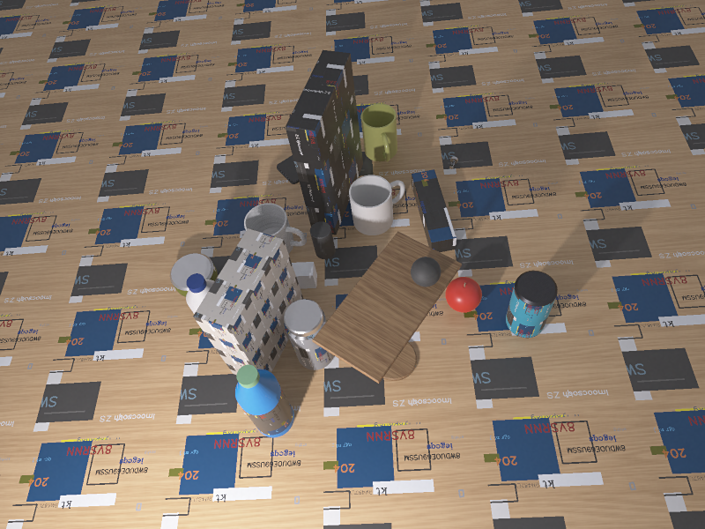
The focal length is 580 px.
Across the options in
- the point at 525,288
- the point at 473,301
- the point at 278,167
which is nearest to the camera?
the point at 525,288

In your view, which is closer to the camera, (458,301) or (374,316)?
(374,316)

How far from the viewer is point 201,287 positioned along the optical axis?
953 millimetres

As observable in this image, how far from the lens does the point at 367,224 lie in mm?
1127

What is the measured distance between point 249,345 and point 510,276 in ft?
1.624

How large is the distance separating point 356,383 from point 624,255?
1.803 feet

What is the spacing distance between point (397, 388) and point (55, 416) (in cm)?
59.3

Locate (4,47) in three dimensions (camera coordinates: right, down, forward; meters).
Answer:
(-0.967, -0.604, 1.622)

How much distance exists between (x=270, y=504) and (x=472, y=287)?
0.482 meters

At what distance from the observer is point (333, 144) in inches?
40.62

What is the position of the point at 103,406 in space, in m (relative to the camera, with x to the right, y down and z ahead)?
(-0.433, 0.248, 1.014)

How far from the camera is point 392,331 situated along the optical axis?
2.648 feet

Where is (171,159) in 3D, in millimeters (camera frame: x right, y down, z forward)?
(-411, -239, 1325)

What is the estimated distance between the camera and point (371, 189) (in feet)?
3.804

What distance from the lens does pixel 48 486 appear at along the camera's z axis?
94.9 centimetres

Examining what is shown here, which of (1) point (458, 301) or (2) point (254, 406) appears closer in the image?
(2) point (254, 406)

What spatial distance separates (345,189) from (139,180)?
480 mm

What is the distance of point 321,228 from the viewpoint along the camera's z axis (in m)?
1.087

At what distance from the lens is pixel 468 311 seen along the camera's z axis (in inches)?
40.31

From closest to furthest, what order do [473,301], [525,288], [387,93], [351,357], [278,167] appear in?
[351,357], [525,288], [473,301], [278,167], [387,93]

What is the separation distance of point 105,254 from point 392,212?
1.945 ft

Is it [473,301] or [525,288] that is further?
[473,301]

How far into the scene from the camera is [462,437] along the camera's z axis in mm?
928
